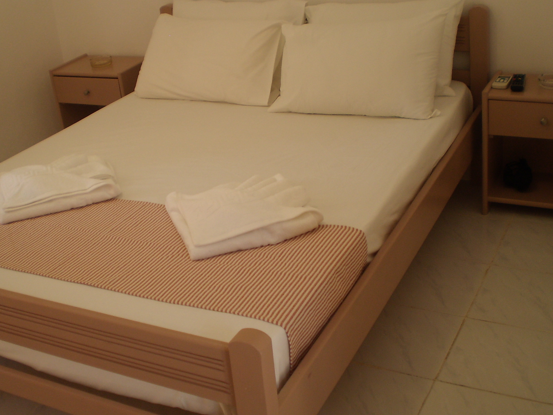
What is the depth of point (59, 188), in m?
2.546
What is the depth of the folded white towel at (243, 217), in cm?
225.1
